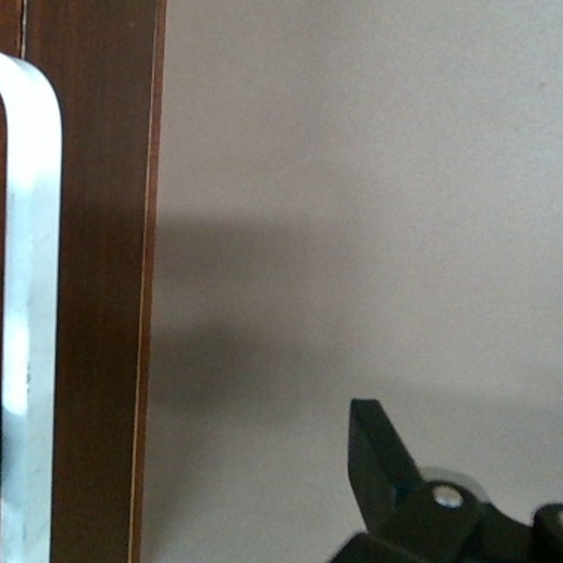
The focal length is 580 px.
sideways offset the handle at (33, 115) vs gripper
Left by 0.033 m
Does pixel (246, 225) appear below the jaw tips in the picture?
No
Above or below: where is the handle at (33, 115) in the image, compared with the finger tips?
Above
